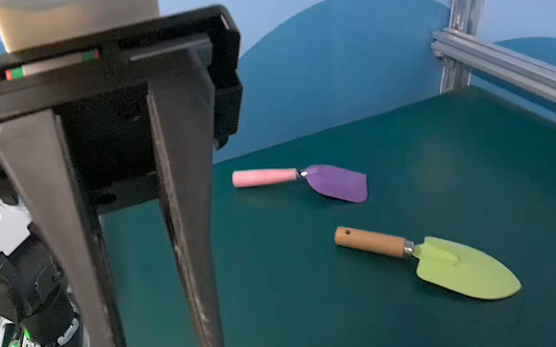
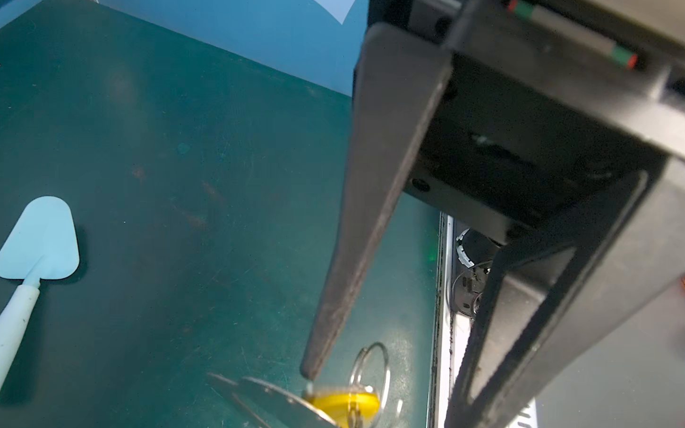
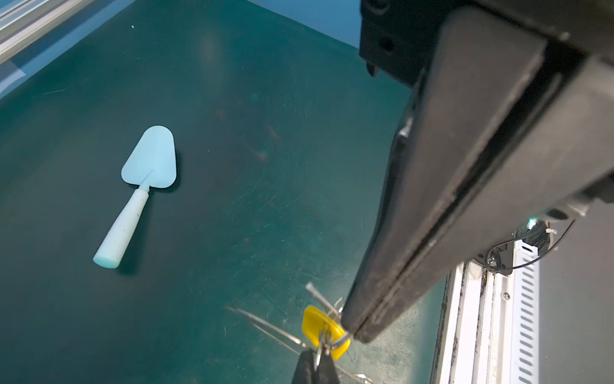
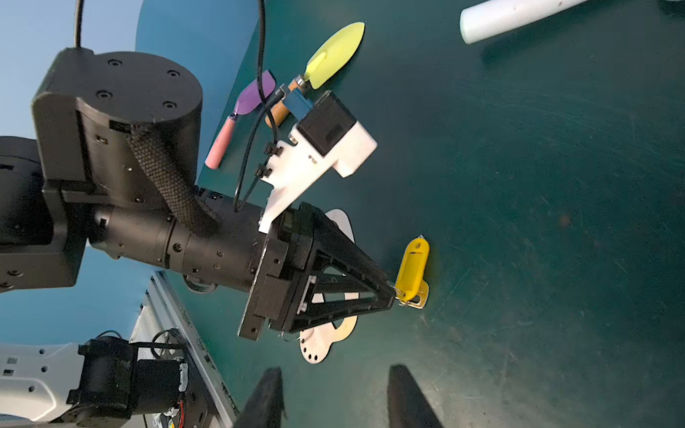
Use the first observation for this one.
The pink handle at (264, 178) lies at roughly 671 millimeters from the camera.
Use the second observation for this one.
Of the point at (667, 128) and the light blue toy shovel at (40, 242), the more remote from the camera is the light blue toy shovel at (40, 242).
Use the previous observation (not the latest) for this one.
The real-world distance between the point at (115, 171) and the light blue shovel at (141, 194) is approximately 63 millimeters.
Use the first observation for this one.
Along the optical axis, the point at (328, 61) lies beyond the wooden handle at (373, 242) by 251 millimeters.
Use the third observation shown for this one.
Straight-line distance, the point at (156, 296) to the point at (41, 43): 431 millimeters.
